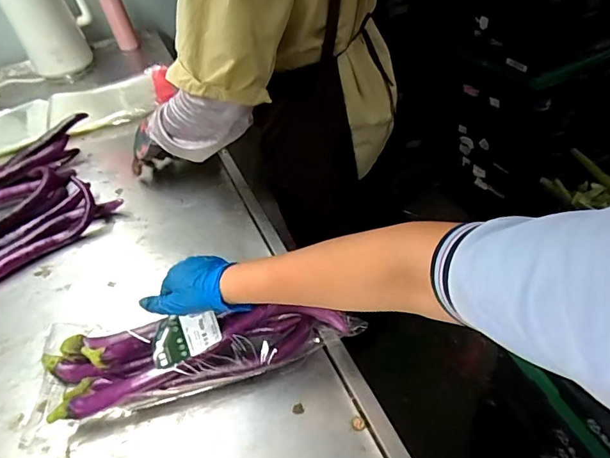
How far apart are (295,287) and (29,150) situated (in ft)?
2.451

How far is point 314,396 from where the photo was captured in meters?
0.558

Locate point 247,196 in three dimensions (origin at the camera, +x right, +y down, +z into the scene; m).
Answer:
(-0.097, -0.057, 0.808)

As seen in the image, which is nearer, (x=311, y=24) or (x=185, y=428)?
(x=185, y=428)

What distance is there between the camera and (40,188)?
2.896ft

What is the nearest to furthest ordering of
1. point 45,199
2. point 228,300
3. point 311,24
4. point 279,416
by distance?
point 228,300 < point 279,416 < point 311,24 < point 45,199

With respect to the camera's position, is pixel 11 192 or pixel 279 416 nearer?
pixel 279 416

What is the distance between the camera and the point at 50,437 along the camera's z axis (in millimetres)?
576

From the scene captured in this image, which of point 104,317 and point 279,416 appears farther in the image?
point 104,317

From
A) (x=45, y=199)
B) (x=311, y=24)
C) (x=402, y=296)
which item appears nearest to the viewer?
(x=402, y=296)

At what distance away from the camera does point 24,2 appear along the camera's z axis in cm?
115.2

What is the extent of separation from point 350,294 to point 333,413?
0.202 metres

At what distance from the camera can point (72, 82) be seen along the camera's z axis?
1.341 meters

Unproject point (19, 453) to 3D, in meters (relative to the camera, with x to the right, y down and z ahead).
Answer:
(-0.328, 0.259, 0.565)

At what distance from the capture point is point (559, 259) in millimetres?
261

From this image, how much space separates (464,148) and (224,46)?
121.5 centimetres

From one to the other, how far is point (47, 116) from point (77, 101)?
0.084 meters

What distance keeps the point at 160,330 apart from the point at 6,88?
3.607ft

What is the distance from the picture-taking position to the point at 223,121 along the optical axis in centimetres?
65.2

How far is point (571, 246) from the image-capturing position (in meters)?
0.257

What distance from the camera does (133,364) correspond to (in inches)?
23.59

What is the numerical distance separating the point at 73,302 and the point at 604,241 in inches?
28.08

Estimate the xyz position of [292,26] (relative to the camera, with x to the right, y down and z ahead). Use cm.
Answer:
(-1.7, -30.4, 68.0)
